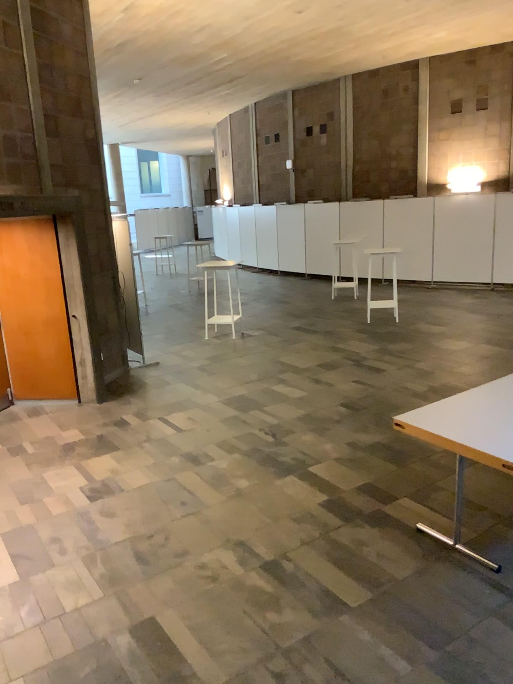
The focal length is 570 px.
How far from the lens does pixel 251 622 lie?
289cm

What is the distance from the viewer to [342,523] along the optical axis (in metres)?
3.69

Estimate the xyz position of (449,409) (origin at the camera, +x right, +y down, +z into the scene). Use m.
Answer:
(1.23, 0.47, 3.60)

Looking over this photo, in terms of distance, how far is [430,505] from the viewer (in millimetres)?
3826

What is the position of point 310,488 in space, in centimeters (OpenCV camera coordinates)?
(40, 113, 414)

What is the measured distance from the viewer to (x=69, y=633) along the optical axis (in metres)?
2.87

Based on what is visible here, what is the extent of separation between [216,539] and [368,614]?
1086 mm

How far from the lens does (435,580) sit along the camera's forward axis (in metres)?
3.12

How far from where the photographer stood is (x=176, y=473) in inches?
177

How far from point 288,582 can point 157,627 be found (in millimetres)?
746

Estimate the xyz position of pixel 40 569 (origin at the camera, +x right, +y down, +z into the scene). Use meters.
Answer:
(-1.28, 1.40, 3.37)

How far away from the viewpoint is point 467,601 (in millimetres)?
2943

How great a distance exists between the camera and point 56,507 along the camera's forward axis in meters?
4.06

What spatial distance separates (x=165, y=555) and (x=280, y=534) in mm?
729

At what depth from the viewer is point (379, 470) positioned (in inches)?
171
